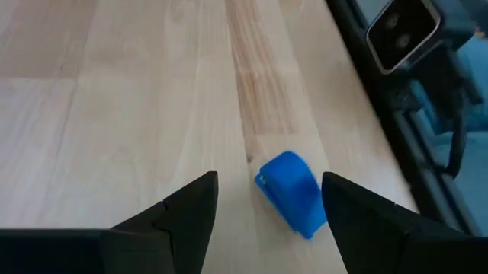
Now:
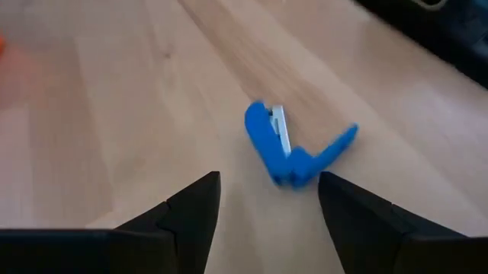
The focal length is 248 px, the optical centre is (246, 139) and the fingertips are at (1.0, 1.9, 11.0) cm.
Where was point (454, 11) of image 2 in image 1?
[395, 85]
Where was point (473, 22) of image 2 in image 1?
[401, 97]
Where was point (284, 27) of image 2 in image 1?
[286, 32]
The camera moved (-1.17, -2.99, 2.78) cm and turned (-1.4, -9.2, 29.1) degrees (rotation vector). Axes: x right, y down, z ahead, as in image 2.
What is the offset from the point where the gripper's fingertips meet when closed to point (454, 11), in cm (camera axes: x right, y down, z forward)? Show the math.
Same point in image 1: (395, 85)
Lens distortion: small
Corrected for the turn = (395, 85) rotated by (1.4, 9.2, -29.1) degrees = (401, -11)
Disparity in x = 401 - 454 = -53 px
Pixels from centre = 401 - 246 = 155 px
Depth = (focal length * move right - pixels from centre * move ahead) / disparity = (248 * (-1.17) - 155 * 2.78) / (-53) = (-290.16 - 430.9) / (-53) = -721.06 / (-53) = 13.6 cm
Right of the camera ~ 11.6 cm
Down from the camera ~ -7.1 cm
Offset = (right, down, depth) - fingertips = (11.6, -7.1, 13.6) - (1.0, 1.9, 11.0) = (10.6, -9.0, 2.6) cm
Between the fingers? no
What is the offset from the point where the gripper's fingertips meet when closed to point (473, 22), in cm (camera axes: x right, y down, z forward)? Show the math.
Same point in image 1: (401, 97)
Lens distortion: small
Corrected for the turn = (401, 97) rotated by (1.4, 9.2, -29.1) degrees = (414, -4)
Disparity in x = 414 - 473 = -59 px
Pixels from centre = 414 - 246 = 168 px
Depth = (focal length * move right - pixels from centre * move ahead) / disparity = (248 * (-1.17) - 168 * 2.78) / (-59) = (-290.16 - 467.04) / (-59) = -757.2 / (-59) = 12.8 cm
Right of the camera ~ 11.9 cm
Down from the camera ~ -6.1 cm
Offset = (right, down, depth) - fingertips = (11.9, -6.1, 12.8) - (1.0, 1.9, 11.0) = (10.9, -8.0, 1.8) cm
Between the fingers? no
